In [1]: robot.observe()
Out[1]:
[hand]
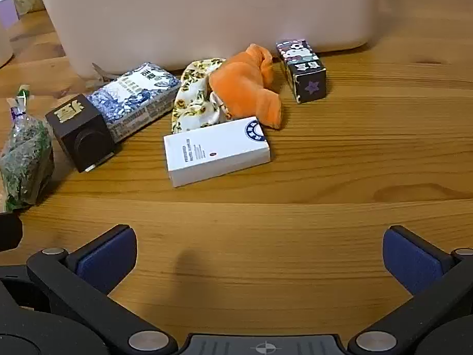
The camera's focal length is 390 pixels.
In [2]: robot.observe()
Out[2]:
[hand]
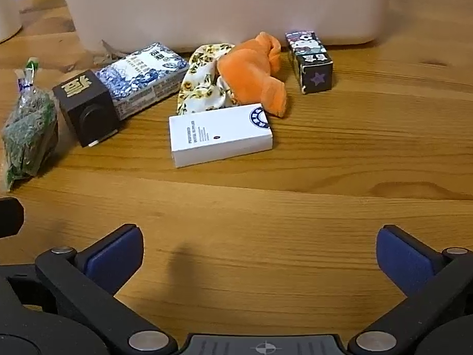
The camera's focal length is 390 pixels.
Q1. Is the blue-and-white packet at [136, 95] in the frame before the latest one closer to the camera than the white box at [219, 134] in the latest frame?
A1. No.

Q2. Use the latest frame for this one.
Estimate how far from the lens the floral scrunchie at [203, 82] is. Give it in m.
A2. 0.249 meters.

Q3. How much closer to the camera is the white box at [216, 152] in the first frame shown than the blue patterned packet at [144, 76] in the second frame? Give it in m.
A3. 0.042 meters.

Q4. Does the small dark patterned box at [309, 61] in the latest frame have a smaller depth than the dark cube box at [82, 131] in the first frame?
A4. No.

